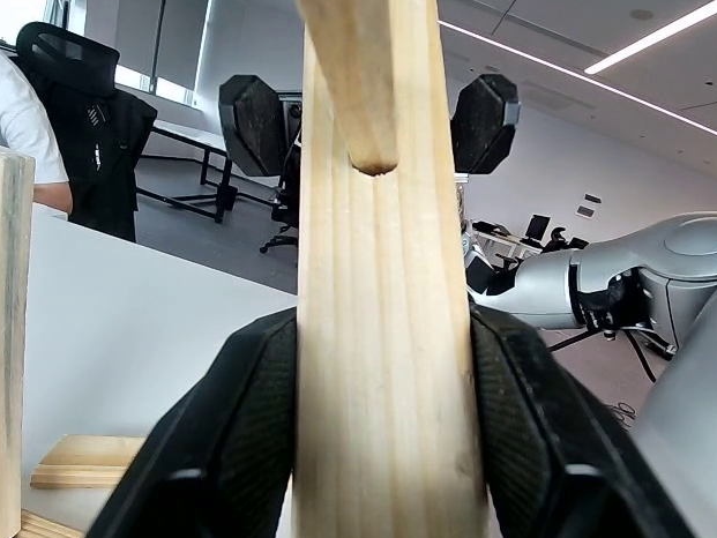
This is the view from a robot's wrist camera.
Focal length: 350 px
Prompt: farther from camera: the point at (364,397) than the point at (122,119)?
(a) Yes
(b) No
Response: b

Prompt: What's the z-distance of the point at (365,107) from the camera?
(a) 1.7 centimetres
(b) 3.6 centimetres
(c) 7.6 centimetres
Response: c

Prompt: Let me check the distance from the point at (308,397) to the point at (44,104).
(a) 294.5 centimetres
(b) 591.6 centimetres
(c) 146.6 centimetres
Response: c

Prompt: Depth reading at the point at (44,104)?
(a) 109.8 centimetres
(b) 53.5 centimetres
Response: a

Prompt: Camera distance of the point at (308,397)?
(a) 7.7 centimetres
(b) 11.8 centimetres
Response: a

